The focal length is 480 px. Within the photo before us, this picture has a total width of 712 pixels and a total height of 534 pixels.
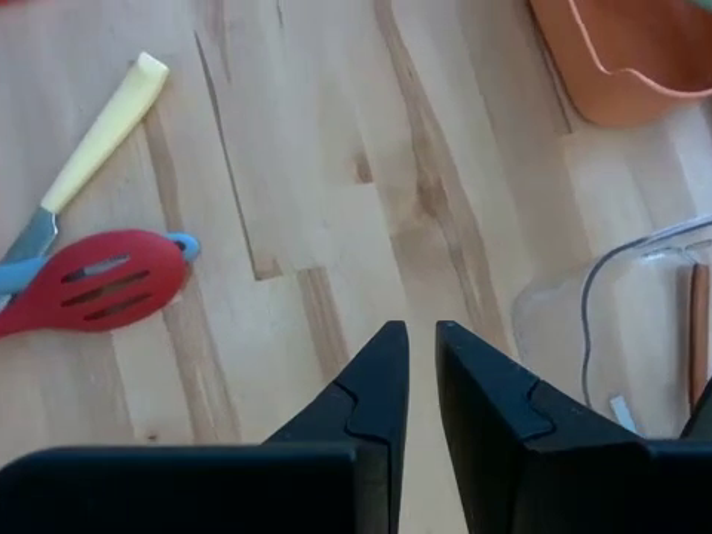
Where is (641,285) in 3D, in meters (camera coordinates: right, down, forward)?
(0.195, 0.013, 0.318)

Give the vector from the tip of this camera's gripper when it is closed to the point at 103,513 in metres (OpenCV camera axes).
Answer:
(-0.036, 0.000, -0.072)

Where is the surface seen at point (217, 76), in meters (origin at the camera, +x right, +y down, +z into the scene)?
(-0.088, -0.122, 0.314)

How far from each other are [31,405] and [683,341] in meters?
0.41

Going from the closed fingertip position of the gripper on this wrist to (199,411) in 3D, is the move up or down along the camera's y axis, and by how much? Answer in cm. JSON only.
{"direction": "down", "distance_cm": 6.6}

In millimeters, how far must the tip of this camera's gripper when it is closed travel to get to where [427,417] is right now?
205

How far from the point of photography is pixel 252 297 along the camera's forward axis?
29.9cm

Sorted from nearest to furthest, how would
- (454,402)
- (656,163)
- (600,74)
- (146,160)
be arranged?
(454,402) < (600,74) < (146,160) < (656,163)

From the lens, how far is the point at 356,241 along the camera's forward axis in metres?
0.31

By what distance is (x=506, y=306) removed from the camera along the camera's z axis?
310 millimetres

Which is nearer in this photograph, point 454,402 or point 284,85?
point 454,402

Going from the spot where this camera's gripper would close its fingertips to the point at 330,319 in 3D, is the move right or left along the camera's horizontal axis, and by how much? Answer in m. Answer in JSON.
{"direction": "left", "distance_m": 0.033}

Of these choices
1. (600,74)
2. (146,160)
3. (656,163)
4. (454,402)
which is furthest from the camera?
(656,163)

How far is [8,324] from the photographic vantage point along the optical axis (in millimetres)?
274

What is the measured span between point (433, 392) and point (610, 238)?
160mm

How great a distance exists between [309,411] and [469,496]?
37 mm

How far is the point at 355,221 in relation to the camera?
1.015 ft

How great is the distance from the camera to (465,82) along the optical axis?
1.071ft

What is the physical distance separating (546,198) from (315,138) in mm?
159

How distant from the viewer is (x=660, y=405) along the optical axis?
0.31 meters

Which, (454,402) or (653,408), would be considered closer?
(454,402)

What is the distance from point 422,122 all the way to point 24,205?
0.25 meters

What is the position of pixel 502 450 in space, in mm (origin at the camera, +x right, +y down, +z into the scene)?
(21, 26, 68)

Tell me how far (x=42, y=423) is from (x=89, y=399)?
0.090ft

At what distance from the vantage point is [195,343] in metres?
0.29

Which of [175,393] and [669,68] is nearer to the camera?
[175,393]

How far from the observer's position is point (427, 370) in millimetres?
302
